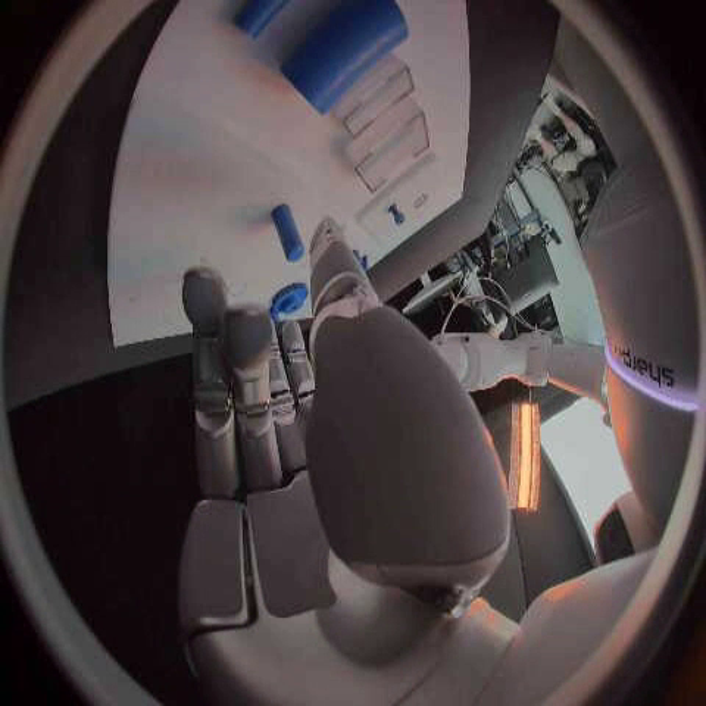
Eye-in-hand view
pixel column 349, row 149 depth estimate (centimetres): 13.0
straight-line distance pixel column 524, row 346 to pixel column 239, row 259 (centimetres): 59.8
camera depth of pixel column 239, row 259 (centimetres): 16.8
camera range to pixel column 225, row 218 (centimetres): 12.1
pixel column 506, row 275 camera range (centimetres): 114.7
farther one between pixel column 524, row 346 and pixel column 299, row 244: pixel column 524, row 346
